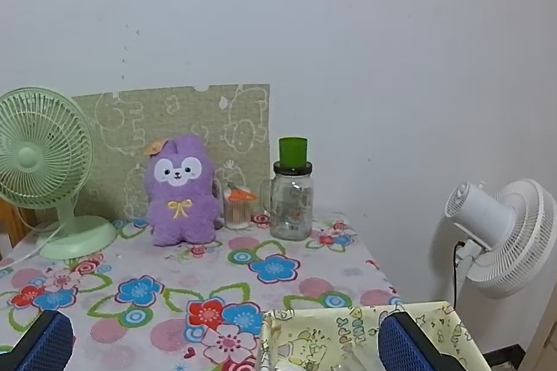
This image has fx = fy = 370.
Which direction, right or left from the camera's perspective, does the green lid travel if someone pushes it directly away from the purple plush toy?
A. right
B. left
A. right
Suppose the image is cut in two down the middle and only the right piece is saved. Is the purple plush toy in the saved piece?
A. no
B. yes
A. no
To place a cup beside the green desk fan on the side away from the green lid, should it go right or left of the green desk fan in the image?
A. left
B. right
A. left
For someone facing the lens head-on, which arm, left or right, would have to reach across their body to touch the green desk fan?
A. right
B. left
B. left
